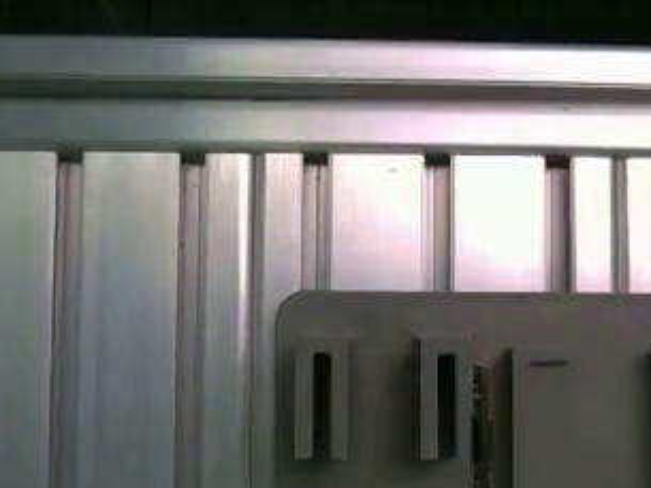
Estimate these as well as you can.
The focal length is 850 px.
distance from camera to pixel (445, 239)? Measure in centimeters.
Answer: 27.3
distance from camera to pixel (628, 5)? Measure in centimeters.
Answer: 109.0
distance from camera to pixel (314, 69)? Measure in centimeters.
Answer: 28.0
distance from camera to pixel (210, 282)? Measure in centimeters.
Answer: 27.6
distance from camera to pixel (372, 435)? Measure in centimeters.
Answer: 26.0
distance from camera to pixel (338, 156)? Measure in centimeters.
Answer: 27.8
